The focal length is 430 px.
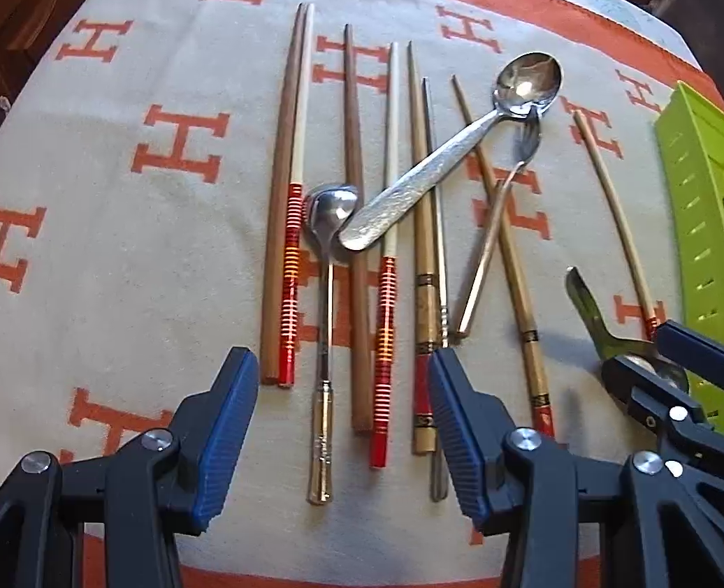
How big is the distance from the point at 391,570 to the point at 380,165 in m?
0.187

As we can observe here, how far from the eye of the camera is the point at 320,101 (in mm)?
215

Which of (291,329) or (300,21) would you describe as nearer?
(291,329)

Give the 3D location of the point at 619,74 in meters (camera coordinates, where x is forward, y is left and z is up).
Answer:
(0.295, -0.232, 0.185)

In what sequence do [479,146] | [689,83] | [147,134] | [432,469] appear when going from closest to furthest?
[432,469]
[147,134]
[479,146]
[689,83]

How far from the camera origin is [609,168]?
0.247 m

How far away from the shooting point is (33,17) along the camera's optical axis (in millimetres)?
240

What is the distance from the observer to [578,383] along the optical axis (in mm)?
191

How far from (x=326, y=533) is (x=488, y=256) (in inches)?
5.55

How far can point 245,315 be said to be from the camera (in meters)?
0.172

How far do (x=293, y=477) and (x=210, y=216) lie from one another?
11.6cm

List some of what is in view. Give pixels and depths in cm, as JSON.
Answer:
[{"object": "orange-bordered cloth", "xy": [188, 234], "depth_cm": 17.7}, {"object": "orange-and-cream cloth", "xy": [131, 219], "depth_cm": 17.3}]

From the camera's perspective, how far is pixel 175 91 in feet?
0.655

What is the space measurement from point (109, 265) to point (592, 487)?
0.618 ft

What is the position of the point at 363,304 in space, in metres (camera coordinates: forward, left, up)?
(0.180, -0.001, -0.004)

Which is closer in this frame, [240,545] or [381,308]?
[240,545]

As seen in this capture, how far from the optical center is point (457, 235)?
0.204m

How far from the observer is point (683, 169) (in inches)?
9.42
